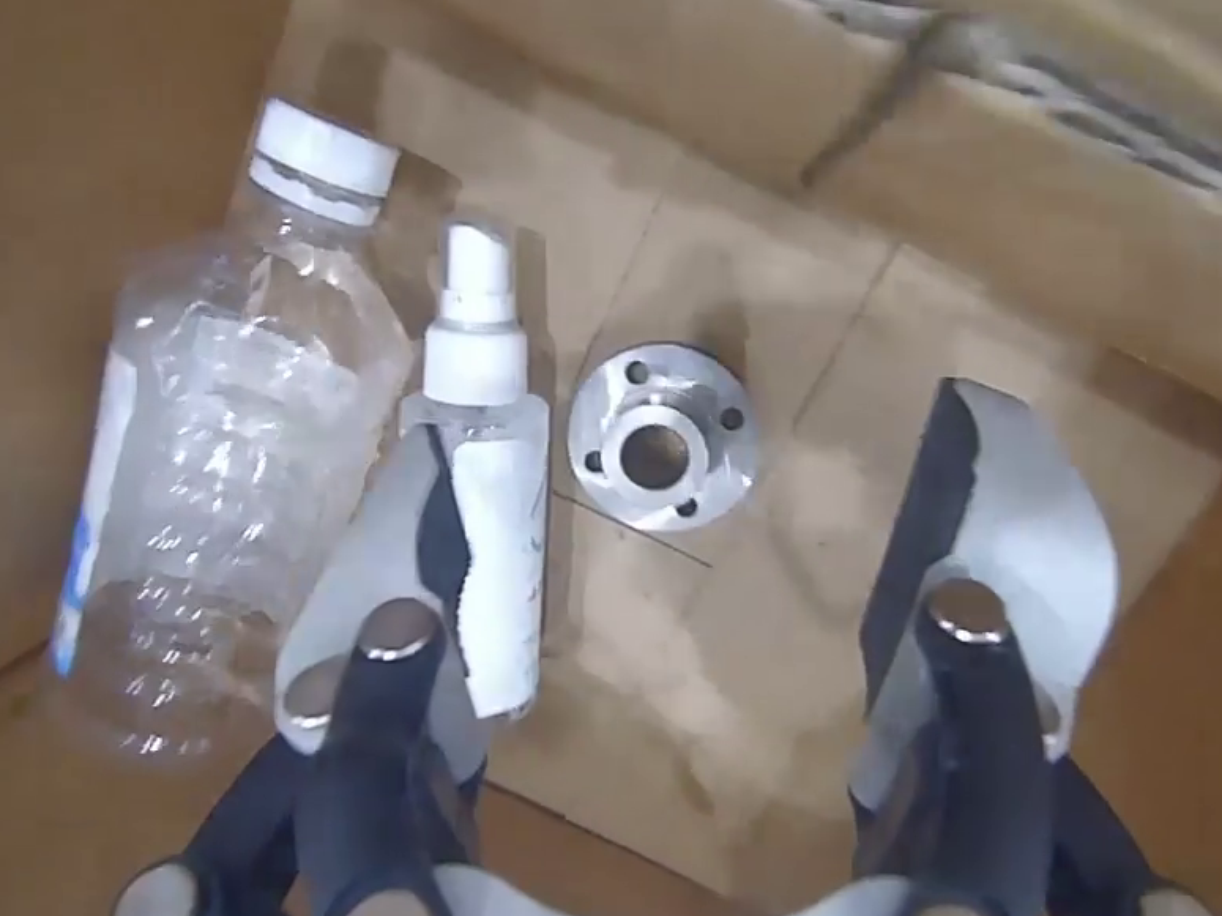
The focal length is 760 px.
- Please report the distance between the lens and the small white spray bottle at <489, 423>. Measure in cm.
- approx. 19.4 centimetres
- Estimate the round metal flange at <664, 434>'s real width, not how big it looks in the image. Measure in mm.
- approx. 53 millimetres
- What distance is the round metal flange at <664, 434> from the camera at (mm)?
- approx. 213 millimetres
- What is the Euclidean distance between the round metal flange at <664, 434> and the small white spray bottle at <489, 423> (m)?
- approx. 0.048 metres
